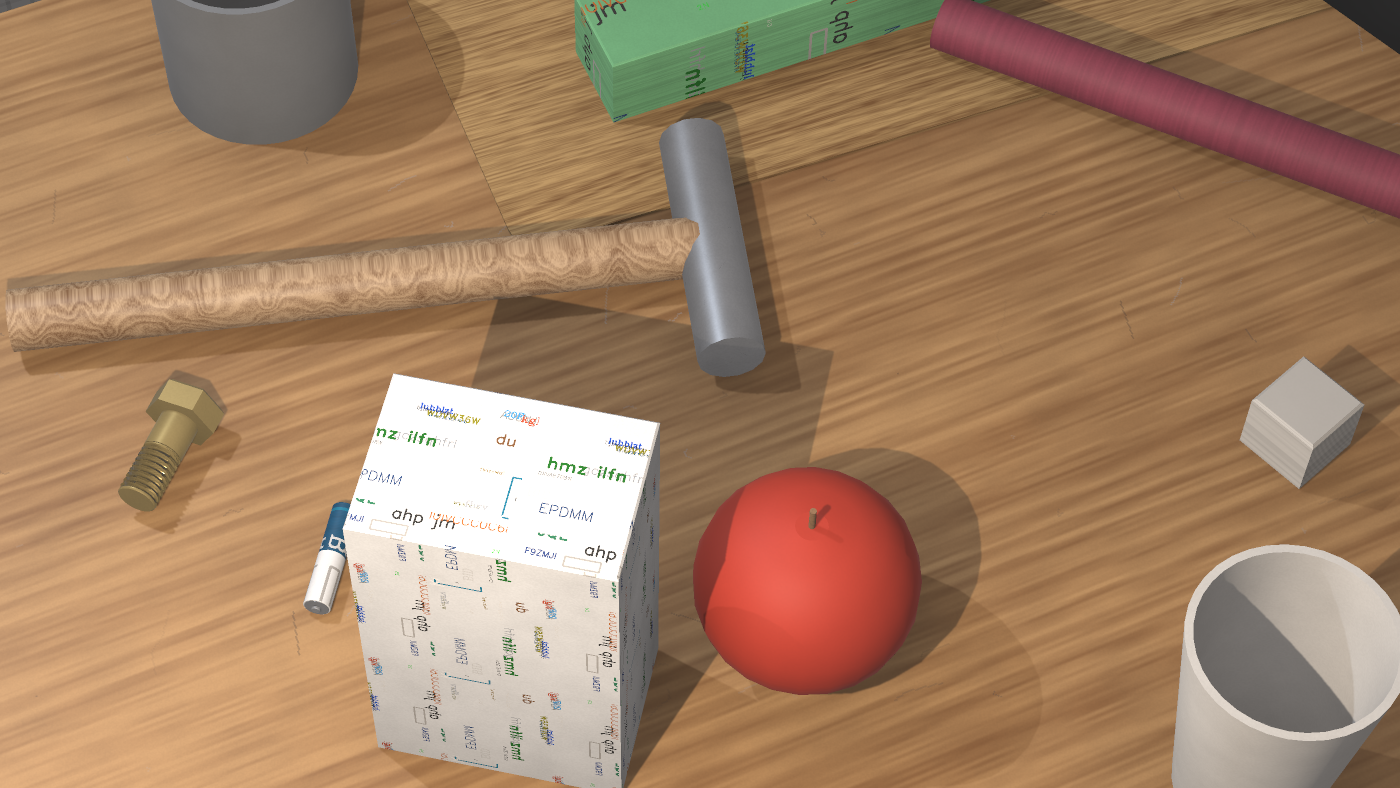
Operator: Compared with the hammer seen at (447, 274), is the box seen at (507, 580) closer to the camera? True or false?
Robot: True.
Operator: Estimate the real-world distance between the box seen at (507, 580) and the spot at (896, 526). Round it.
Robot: 17 centimetres.
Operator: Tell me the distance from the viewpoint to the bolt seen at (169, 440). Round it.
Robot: 112 centimetres.
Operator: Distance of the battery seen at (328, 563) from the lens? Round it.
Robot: 111 centimetres.
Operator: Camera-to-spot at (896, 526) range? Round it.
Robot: 106 centimetres.
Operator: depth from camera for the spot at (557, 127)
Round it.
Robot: 123 centimetres.
